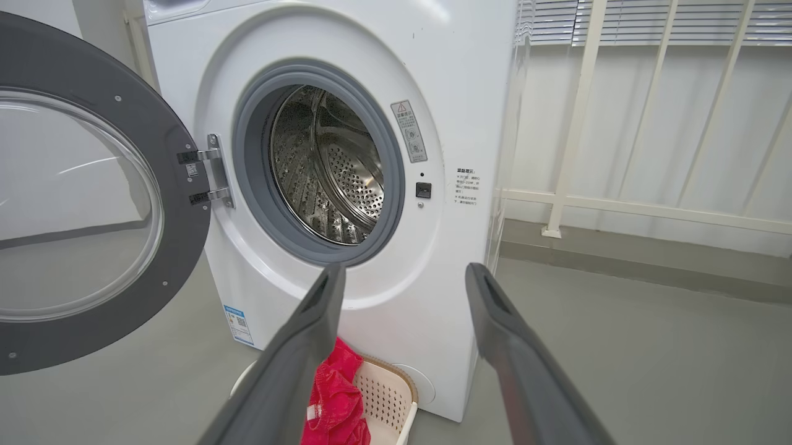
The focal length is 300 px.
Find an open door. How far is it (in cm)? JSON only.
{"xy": [179, 246], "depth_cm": 58.3}
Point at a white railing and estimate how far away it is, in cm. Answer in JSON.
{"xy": [649, 207], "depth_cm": 120.4}
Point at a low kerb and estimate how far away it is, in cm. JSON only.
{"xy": [619, 265], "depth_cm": 118.4}
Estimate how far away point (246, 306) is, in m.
0.769
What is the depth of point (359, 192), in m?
0.972
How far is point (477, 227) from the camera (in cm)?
44.6
